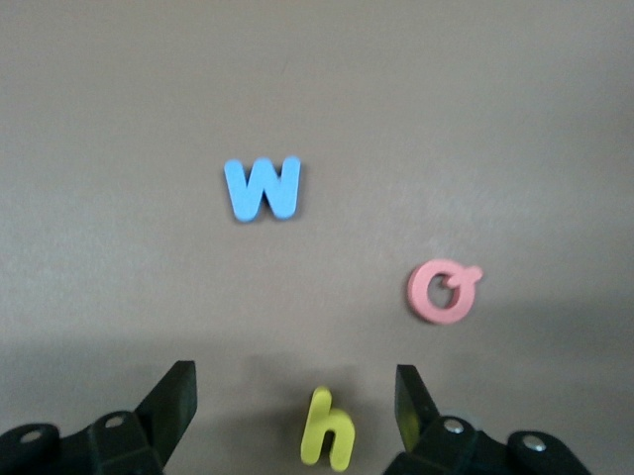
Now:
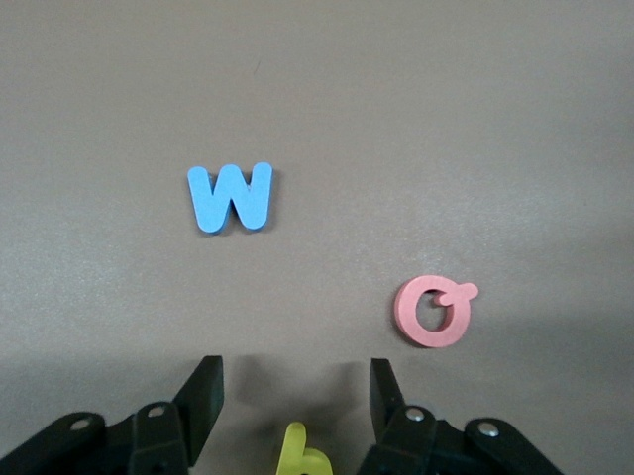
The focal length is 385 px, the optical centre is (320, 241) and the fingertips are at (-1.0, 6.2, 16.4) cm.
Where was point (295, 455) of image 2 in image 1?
[321, 415]
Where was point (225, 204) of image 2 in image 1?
[258, 195]
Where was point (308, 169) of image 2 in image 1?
[332, 163]
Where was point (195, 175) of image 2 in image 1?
[231, 168]
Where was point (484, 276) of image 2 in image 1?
[488, 261]
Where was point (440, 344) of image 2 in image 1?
[447, 321]
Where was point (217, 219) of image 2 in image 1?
[251, 208]
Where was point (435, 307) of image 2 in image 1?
[444, 288]
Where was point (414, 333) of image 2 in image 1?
[425, 311]
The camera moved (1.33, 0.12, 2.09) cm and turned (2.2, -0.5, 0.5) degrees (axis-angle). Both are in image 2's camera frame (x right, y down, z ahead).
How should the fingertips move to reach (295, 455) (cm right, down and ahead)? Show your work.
In image 1: (321, 415)
Lens distortion: small
With the camera's turn undone = (321, 415) rotated by (-2.2, 0.5, -0.5) degrees = (326, 433)
Disparity in x = 326 - 295 = 31 px
Pixels from centre = 326 - 320 = 6 px
Depth = (focal length · move right - pixels from centre · move ahead) / disparity = (385 · 1.33 - 6 · 2.09) / 31 = (512.05 - 12.54) / 31 = 499.51 / 31 = 16.1 cm
Right of the camera = (x - centre x) · depth / focal length = (295 - 320) · 16.1 / 385 = -1.0 cm
Down from the camera = (y - centre y) · depth / focal length = (455 - 241) · 16.1 / 385 = 8.9 cm
From the fingertips = (right, down, depth) - fingertips = (-1.0, 8.9, 16.1) - (-1.0, 6.2, 16.4) = (0.0, 2.7, -0.3) cm
Between the fingers? no
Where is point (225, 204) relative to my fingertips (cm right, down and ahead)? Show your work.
In image 1: (258, 195)
Lens distortion: small
With the camera's turn undone = (258, 195) rotated by (-2.2, 0.5, -0.5) degrees = (261, 211)
Disparity in x = 261 - 225 = 36 px
Pixels from centre = 261 - 320 = -59 px
Depth = (focal length · move right - pixels from centre · move ahead) / disparity = (385 · 1.33 - (-59) · 2.09) / 36 = (512.05 - (-123.31)) / 36 = 635.36 / 36 = 17.6 cm
Right of the camera = (x - centre x) · depth / focal length = (225 - 320) · 17.6 / 385 = -4.3 cm
Down from the camera = (y - centre y) · depth / focal length = (204 - 241) · 17.6 / 385 = -1.7 cm
From the fingertips = (right, down, depth) - fingertips = (-4.3, -1.7, 17.6) - (-1.0, 6.2, 16.4) = (-3.3, -7.9, 1.2) cm
Between the fingers? no
